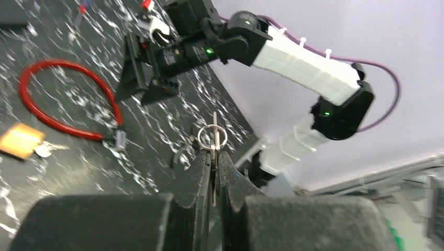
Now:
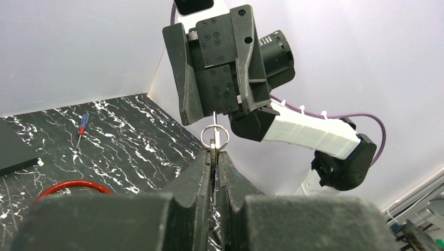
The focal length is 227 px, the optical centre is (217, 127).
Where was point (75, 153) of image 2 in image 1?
[73, 33]
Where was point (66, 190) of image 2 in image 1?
[60, 69]
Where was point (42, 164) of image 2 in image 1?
[35, 34]
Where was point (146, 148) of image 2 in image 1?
hidden
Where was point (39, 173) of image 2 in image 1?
[32, 43]
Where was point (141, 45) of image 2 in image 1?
out of view
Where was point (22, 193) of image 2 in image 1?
[11, 58]
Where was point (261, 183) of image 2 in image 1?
[254, 121]
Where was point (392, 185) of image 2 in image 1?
[376, 157]
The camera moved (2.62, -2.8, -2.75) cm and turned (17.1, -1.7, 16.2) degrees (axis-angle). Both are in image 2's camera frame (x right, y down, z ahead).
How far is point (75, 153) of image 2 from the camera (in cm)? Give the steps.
Match in image 1: (73, 33)
Lens distortion: small
Without the rotation = (73, 33) rotated by (-17.1, 1.7, -16.2) degrees = (79, 145)
Shift in y = 145 - 153 = -8 px, too small to triangulate
Depth by eye ≈ 63.5 cm
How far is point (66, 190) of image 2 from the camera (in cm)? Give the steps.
Match in image 1: (60, 69)
Lens distortion: small
Without the rotation = (60, 69) rotated by (-17.1, 1.7, -16.2) degrees = (70, 181)
Shift in y = 181 - 190 = -9 px, too small to triangulate
Depth by eye ≈ 54.3 cm
